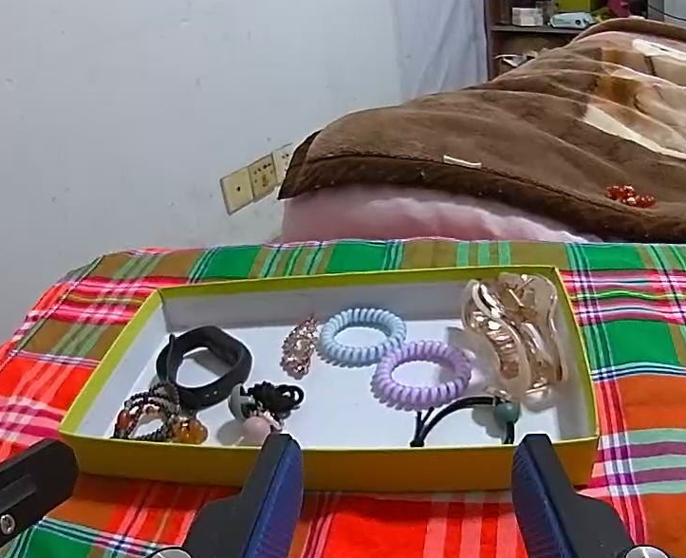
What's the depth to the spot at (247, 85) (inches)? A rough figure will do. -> 52 in
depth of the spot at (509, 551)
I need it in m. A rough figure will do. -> 0.22 m
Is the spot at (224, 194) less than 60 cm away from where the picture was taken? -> nope
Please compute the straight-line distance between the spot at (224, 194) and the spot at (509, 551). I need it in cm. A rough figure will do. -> 121 cm
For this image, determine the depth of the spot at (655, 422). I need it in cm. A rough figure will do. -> 26 cm
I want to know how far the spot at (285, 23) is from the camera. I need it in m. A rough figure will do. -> 1.37 m
